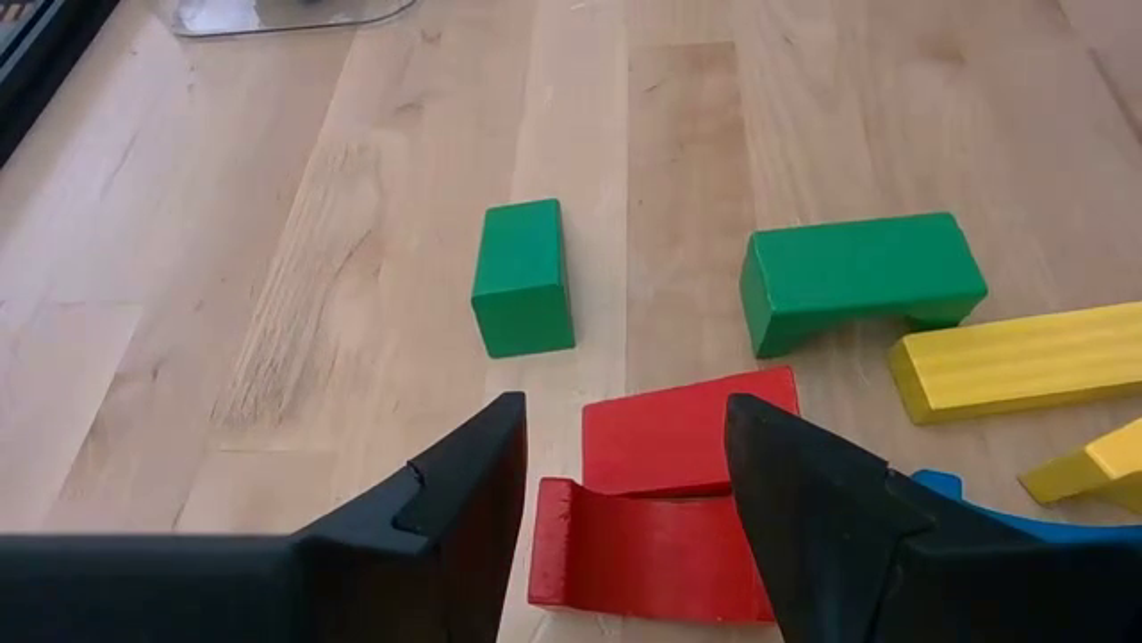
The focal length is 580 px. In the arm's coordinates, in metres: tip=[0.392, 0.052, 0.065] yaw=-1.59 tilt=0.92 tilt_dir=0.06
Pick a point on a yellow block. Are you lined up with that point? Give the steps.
Yellow block: pixel (1048, 359)
Spot straight below the gripper: (635, 509)
Gap right in the picture: about 0.118 m
Gap up in the picture: about 0.036 m
Picture right, in the arm's axes = (cos(yaw), sin(yaw)) = (cos(-1.59), sin(-1.59)) = (-0.019, -1.000)
Picture up, in the arm's axes = (-sin(yaw), cos(yaw)) = (1.000, -0.019)
Move = gap right * picture right + gap up * picture up = 0.118 * (-0.019, -1.000) + 0.036 * (1.000, -0.019) = (0.034, -0.119) m
Target = tip + move = (0.392, 0.052) + (0.034, -0.119) = (0.426, -0.067) m
Distance to move = sqrt(0.034^2 + (-0.119)^2) = 0.124 m
Lined up (within 0.02 m)? 0.124 >= 0.02, so no
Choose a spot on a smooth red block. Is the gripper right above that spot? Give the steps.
Smooth red block: pixel (652, 431)
Spot straight below the gripper: (635, 509)
Gap right in the picture: about 0.006 m
Gap up in the picture: about 0.022 m
Picture right, in the arm's axes = (cos(yaw), sin(yaw)) = (cos(-1.59), sin(-1.59)) = (-0.019, -1.000)
Picture up, in the arm's axes = (-sin(yaw), cos(yaw)) = (1.000, -0.019)
Move = gap right * picture right + gap up * picture up = 0.006 * (-0.019, -1.000) + 0.022 * (1.000, -0.019) = (0.022, -0.006) m
Target = tip + move = (0.392, 0.052) + (0.022, -0.006) = (0.414, 0.046) m
Distance to move = sqrt(0.022^2 + (-0.006)^2) = 0.023 m
Lined up (within 0.02 m)? 0.023 >= 0.02, so no
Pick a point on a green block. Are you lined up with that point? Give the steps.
Green block: pixel (830, 274)
Spot straight below the gripper: (635, 509)
Gap right in the picture: about 0.060 m
Gap up in the picture: about 0.060 m
Picture right, in the arm's axes = (cos(yaw), sin(yaw)) = (cos(-1.59), sin(-1.59)) = (-0.019, -1.000)
Picture up, in the arm's axes = (-sin(yaw), cos(yaw)) = (1.000, -0.019)
Move = gap right * picture right + gap up * picture up = 0.060 * (-0.019, -1.000) + 0.060 * (1.000, -0.019) = (0.059, -0.061) m
Target = tip + move = (0.392, 0.052) + (0.059, -0.061) = (0.451, -0.009) m
Distance to move = sqrt(0.059^2 + (-0.061)^2) = 0.085 m
Lined up (within 0.02 m)? 0.085 >= 0.02, so no
